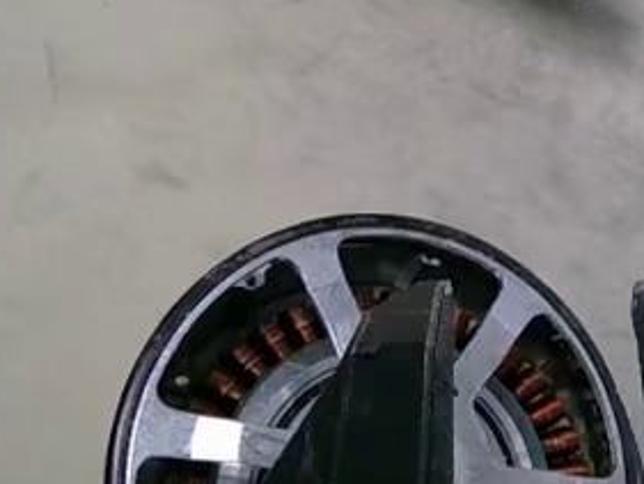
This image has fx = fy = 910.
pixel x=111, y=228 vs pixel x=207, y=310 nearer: pixel x=207, y=310
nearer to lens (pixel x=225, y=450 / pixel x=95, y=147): pixel x=225, y=450
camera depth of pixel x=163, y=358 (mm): 125
